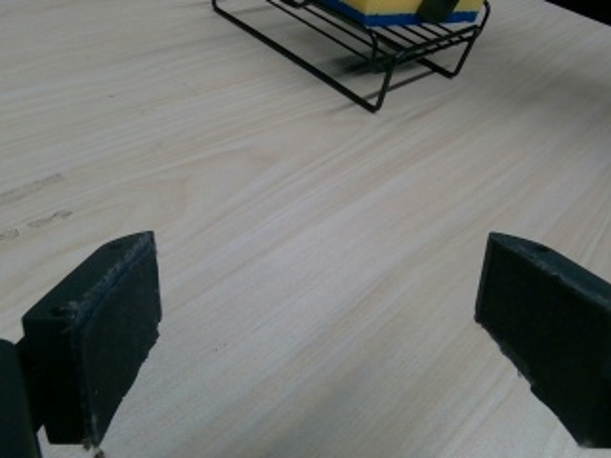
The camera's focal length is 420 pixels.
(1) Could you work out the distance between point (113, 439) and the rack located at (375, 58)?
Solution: 27.9 centimetres
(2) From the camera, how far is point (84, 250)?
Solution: 18.0 centimetres
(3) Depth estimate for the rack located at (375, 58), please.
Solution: 30.0 centimetres
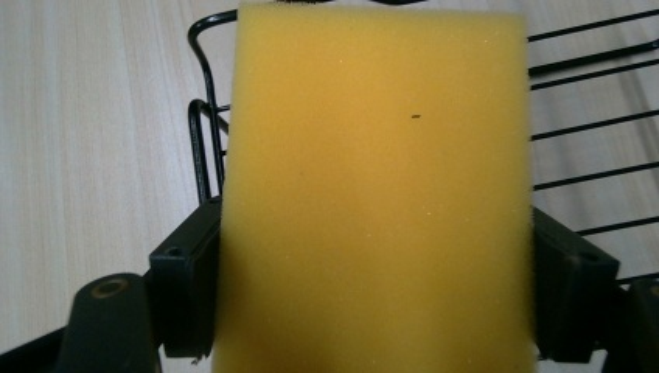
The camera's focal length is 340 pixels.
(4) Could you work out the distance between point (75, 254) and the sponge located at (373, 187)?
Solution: 16.1 centimetres
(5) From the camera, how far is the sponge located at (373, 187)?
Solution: 7.0 centimetres
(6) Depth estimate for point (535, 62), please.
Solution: 15.6 centimetres
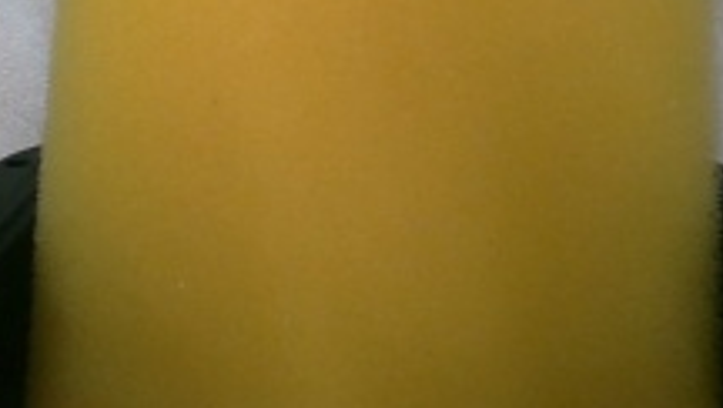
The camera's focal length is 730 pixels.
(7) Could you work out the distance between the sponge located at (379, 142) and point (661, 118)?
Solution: 2.7 centimetres
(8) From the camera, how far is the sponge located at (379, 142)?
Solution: 6.6 centimetres
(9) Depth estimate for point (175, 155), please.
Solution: 6.4 centimetres
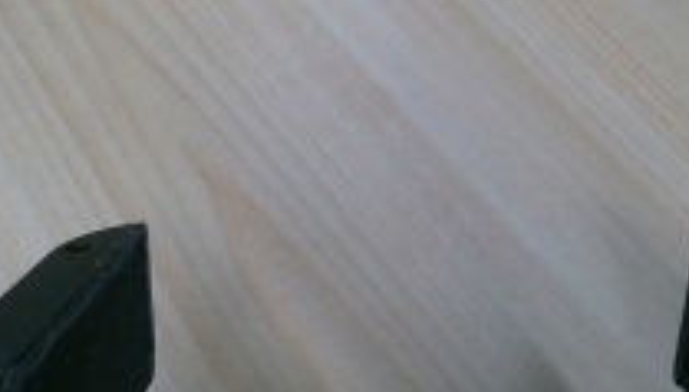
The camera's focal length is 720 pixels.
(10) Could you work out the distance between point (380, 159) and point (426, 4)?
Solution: 3.9 centimetres
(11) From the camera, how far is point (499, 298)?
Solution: 12.7 centimetres
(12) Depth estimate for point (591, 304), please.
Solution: 12.7 centimetres
